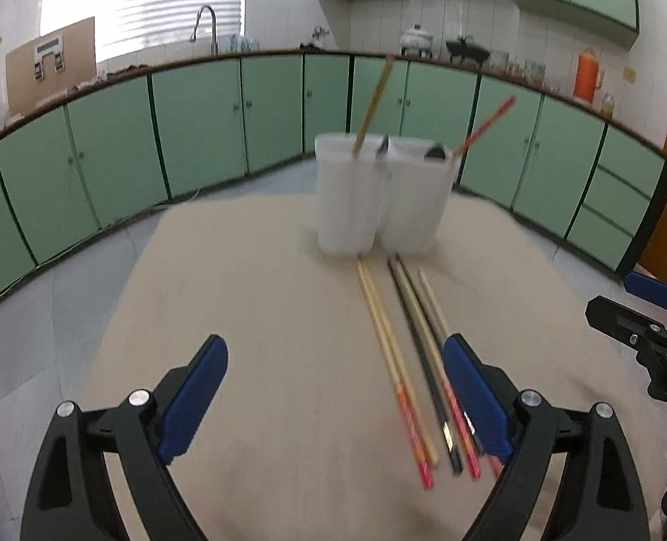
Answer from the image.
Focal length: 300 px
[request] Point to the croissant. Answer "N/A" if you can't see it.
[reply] N/A
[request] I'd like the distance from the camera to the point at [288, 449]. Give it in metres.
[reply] The depth of the point at [288, 449] is 0.174 meters.
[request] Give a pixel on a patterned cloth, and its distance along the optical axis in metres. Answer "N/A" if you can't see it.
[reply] N/A
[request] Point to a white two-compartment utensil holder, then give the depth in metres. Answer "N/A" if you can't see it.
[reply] [377, 197], 0.290 meters
